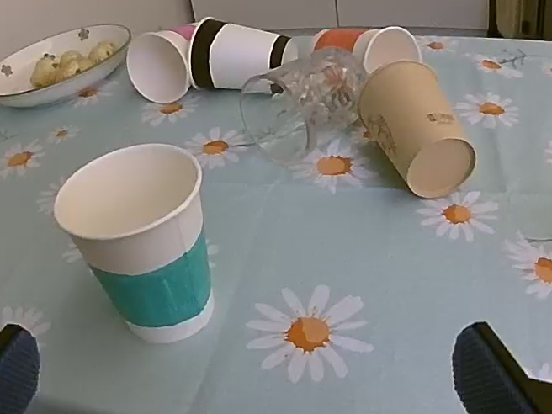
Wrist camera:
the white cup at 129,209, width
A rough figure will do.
My estimate is 6 cm.
